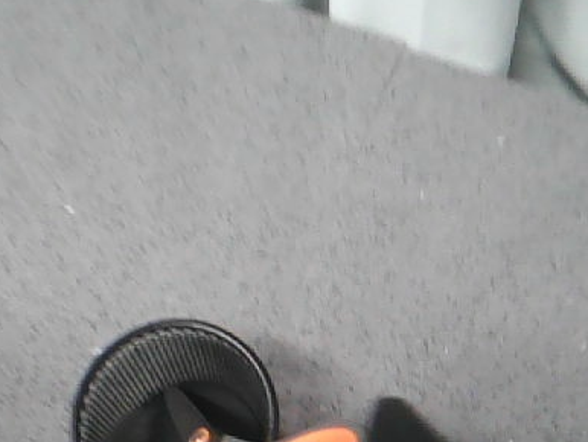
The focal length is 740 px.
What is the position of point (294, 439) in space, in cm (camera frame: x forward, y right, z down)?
(27.7, 0.0, 8.2)

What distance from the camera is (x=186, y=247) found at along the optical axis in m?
0.452

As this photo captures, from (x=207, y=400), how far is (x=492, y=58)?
1.009 ft

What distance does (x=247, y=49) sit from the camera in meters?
0.520

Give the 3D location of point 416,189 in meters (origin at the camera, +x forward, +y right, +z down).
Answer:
(0.470, 0.076, -0.019)

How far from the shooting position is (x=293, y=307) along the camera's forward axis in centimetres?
43.5

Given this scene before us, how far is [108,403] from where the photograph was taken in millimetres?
330

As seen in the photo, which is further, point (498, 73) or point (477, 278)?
point (498, 73)

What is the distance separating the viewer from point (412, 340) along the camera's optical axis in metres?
0.426

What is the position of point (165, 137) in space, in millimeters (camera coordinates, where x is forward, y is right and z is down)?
(489, -84, -54)

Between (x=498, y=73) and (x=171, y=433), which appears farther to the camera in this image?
(x=498, y=73)

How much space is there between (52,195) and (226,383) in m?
0.197

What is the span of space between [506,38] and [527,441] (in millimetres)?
266

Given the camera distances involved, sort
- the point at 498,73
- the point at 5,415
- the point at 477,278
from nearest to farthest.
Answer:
the point at 5,415 < the point at 477,278 < the point at 498,73

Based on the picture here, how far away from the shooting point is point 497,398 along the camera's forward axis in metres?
0.410

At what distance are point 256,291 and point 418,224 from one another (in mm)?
107

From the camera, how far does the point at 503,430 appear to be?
40.2 centimetres

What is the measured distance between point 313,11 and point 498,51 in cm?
13.1

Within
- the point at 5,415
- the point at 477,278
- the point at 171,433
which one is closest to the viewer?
the point at 171,433

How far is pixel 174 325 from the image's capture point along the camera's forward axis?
33.2cm

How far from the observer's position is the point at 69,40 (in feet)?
1.725

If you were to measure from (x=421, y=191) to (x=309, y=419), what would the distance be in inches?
6.27

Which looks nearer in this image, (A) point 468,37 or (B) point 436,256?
(B) point 436,256
